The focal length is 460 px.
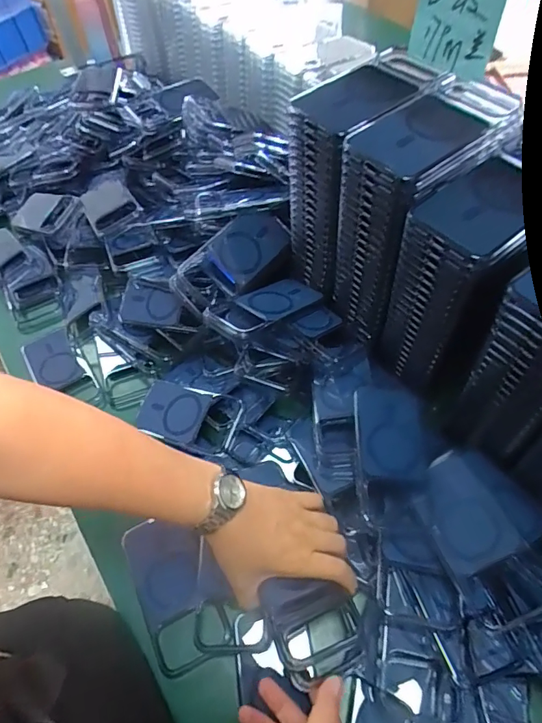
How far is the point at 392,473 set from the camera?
1.520 ft

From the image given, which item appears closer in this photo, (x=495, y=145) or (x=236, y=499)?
(x=236, y=499)

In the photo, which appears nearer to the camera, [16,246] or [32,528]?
[16,246]

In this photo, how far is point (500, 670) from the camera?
404mm

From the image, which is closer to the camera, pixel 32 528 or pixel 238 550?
pixel 238 550

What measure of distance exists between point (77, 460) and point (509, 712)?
427 mm

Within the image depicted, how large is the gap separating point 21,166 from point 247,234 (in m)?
0.565

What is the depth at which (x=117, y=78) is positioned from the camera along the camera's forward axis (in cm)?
84.3

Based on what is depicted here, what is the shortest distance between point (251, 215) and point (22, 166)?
1.837 ft

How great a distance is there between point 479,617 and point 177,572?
300mm

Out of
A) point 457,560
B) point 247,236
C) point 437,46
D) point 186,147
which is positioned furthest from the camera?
point 186,147

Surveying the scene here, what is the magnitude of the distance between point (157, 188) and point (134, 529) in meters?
0.510

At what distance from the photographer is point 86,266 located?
708mm

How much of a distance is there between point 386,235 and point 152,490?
0.996 feet

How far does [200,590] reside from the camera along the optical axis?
0.482 metres

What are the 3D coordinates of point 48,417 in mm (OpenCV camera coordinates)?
(-138, 35, 283)

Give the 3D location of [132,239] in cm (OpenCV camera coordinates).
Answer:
(-20.2, -17.7, 66.5)

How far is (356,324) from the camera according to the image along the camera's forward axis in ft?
1.747

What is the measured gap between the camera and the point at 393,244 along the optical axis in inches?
16.97

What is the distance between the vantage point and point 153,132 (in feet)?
2.437

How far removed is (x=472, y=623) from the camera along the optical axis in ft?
1.386

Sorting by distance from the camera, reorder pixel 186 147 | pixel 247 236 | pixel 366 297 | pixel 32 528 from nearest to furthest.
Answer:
pixel 366 297 < pixel 247 236 < pixel 186 147 < pixel 32 528

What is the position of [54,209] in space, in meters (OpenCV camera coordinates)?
(-0.349, -0.245, 0.740)
